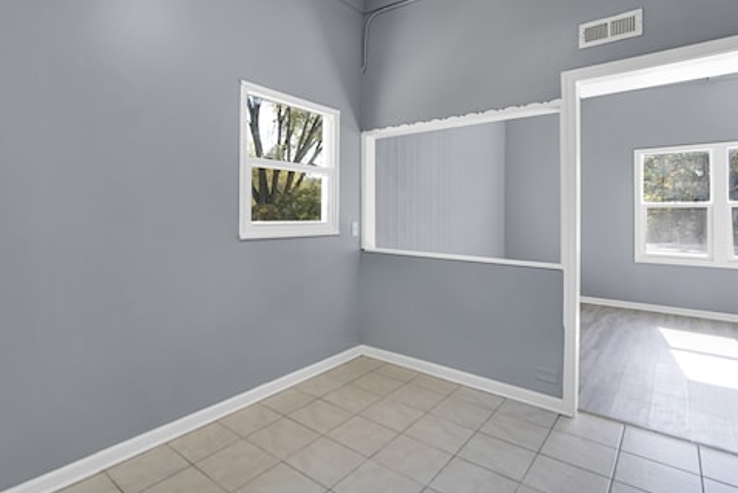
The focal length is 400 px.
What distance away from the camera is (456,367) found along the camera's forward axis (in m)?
3.23

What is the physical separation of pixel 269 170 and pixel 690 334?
474cm

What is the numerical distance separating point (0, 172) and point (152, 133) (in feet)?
2.28

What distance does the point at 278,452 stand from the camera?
219 cm

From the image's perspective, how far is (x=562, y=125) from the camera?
2.68 metres

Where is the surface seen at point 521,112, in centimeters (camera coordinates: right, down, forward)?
(103, -94, 285)

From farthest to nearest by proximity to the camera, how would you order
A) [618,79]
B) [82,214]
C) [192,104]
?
1. [618,79]
2. [192,104]
3. [82,214]

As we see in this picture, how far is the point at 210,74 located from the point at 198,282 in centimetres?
125

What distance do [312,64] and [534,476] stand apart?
9.71ft

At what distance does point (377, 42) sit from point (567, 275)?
2.42m

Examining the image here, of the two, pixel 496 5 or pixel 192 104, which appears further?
pixel 496 5

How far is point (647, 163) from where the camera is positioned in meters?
5.76

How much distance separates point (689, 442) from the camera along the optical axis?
2.54 metres

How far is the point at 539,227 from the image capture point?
6.26 m

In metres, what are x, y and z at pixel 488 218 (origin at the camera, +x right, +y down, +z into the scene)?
(1.68, -0.43, 5.98)

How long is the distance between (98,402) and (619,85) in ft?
11.9

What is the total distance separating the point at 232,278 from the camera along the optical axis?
8.22ft

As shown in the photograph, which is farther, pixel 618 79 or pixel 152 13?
pixel 618 79

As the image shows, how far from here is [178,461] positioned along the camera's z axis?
2.05 meters

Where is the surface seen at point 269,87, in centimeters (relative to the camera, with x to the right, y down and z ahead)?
(-70, -111, 266)

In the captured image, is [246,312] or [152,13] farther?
[246,312]

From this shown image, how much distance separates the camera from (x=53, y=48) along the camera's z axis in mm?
1619

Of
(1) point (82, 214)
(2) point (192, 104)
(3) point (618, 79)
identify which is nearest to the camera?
(1) point (82, 214)
